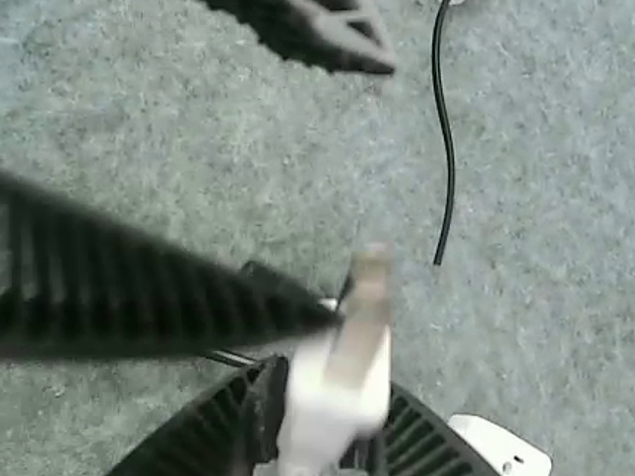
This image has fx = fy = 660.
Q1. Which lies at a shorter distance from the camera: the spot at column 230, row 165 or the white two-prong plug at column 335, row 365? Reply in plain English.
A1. Of the spot at column 230, row 165 and the white two-prong plug at column 335, row 365, nearest the camera position is the white two-prong plug at column 335, row 365.

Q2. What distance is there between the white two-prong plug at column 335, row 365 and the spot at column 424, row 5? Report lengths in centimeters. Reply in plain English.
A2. The straight-line distance between the white two-prong plug at column 335, row 365 and the spot at column 424, row 5 is 27.5 centimeters.

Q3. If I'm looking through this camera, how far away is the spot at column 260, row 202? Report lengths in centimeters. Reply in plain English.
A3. The distance between the camera and the spot at column 260, row 202 comes out to 28.4 centimeters.

